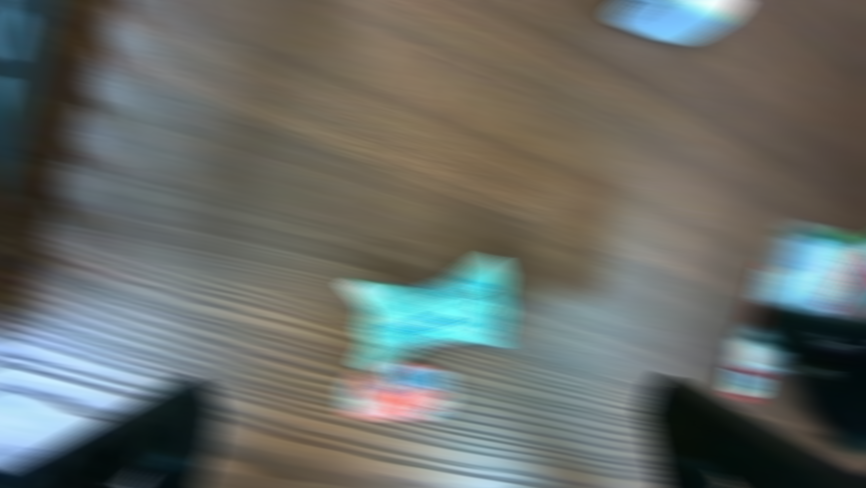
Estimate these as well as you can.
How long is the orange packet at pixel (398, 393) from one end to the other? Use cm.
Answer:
8 cm, roughly.
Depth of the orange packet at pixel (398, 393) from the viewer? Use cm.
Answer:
Close to 33 cm.
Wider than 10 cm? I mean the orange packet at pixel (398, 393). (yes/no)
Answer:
No.
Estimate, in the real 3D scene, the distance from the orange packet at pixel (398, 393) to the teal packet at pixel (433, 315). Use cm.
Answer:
Straight line: 6 cm.
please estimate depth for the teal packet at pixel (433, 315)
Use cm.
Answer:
Estimated at 33 cm.
